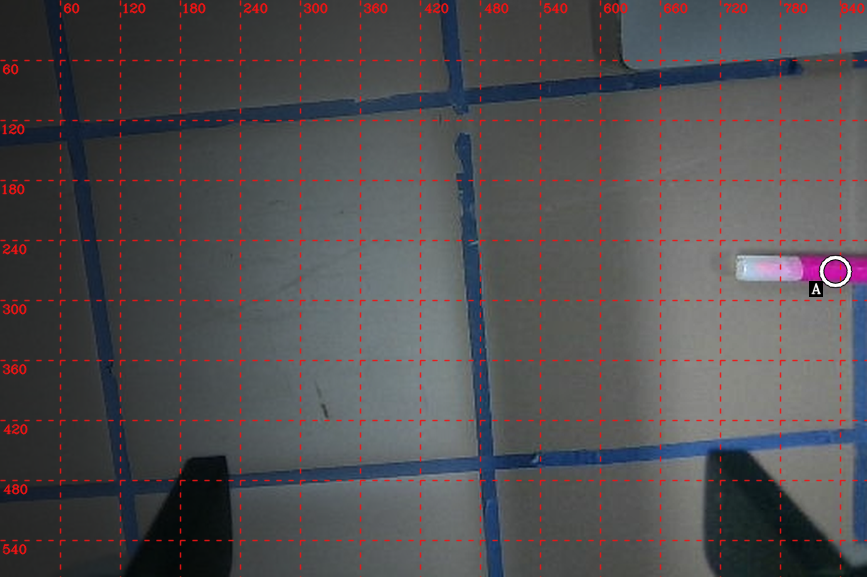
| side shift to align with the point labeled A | right 25.2 cm |
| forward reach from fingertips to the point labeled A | 32.0 cm |
